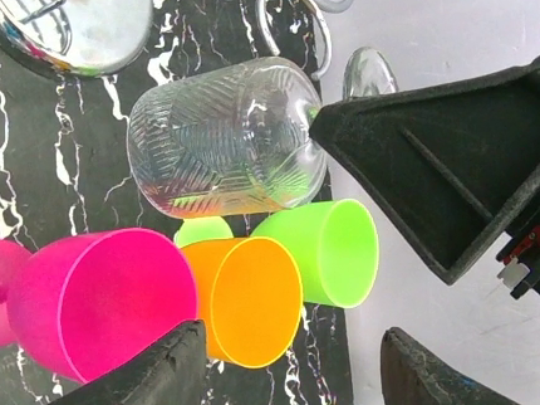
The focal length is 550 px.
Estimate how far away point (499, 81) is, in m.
0.15
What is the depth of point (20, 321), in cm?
26.9
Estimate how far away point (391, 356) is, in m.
0.13
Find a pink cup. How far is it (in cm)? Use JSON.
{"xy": [103, 292], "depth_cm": 32.4}
